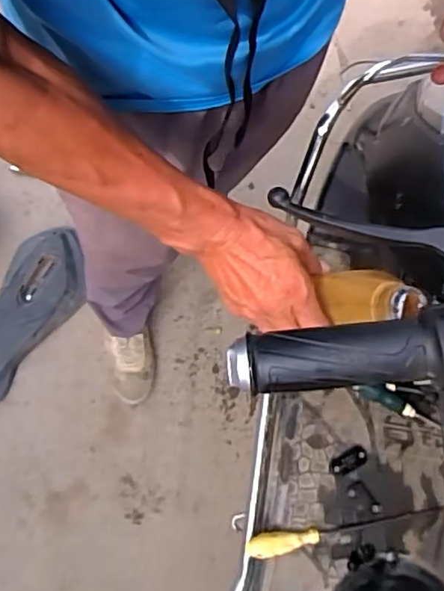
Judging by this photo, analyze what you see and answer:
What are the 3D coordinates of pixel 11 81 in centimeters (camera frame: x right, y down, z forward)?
(-13.9, -14.3, 35.3)

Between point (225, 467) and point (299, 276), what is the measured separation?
0.867m

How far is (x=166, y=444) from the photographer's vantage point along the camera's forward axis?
1.262 m

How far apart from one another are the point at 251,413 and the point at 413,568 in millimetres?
450

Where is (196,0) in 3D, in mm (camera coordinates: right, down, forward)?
(-19, -219, 382)

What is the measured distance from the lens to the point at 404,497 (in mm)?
934

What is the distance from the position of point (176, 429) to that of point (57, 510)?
0.268 metres

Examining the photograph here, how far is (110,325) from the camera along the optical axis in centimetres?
120.7

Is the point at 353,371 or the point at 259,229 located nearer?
the point at 353,371

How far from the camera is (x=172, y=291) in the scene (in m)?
1.332

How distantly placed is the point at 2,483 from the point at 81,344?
0.951ft

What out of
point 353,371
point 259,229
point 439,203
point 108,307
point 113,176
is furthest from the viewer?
point 108,307

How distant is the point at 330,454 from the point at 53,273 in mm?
691

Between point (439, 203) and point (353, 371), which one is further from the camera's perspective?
point (439, 203)

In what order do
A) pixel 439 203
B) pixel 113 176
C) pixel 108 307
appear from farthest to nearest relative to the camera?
1. pixel 108 307
2. pixel 439 203
3. pixel 113 176

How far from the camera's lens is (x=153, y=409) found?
4.200 ft

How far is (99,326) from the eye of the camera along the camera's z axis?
4.235 ft

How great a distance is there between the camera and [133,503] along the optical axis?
49.40 inches

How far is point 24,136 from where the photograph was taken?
36.9cm

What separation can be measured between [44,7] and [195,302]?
946 millimetres

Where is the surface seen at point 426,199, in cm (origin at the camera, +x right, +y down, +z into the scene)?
(20.3, -10.1, 55.7)

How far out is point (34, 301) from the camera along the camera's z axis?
1264 millimetres
